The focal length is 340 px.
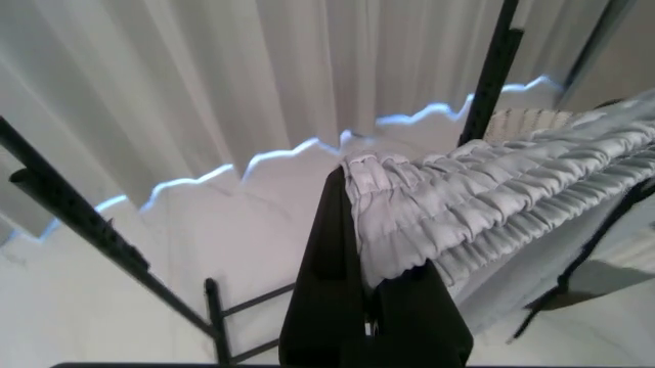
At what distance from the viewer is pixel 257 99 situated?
120.4 cm

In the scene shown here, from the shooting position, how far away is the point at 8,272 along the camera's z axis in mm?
1137

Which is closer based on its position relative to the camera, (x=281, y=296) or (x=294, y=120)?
(x=281, y=296)

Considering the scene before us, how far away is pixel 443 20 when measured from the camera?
1.20 m

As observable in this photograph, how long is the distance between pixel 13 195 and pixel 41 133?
11.73 inches

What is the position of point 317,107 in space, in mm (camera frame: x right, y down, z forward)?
(-42, -307, 1302)

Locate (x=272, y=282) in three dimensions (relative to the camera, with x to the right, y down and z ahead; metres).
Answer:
(-0.180, 0.313, 1.059)

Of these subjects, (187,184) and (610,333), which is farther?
(187,184)

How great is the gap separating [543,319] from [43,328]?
150.7 centimetres

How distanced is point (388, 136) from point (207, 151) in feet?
2.51

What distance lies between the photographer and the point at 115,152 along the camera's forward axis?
113.8 centimetres

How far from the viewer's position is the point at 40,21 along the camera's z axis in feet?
2.74

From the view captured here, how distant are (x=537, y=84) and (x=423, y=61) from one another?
29.46 inches

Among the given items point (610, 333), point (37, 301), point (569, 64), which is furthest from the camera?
point (569, 64)

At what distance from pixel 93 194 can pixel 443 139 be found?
143.5cm

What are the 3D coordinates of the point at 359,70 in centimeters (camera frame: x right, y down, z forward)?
(11.5, -42.8, 121.9)

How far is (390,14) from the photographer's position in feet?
3.66

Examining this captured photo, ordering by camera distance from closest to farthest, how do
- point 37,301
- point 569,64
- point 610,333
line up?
point 610,333, point 37,301, point 569,64

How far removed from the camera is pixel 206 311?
3.310 ft

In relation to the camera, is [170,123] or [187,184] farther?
[187,184]

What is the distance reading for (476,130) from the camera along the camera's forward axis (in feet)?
2.25

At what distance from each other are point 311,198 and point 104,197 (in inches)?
32.06

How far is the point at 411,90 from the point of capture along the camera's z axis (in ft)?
4.54
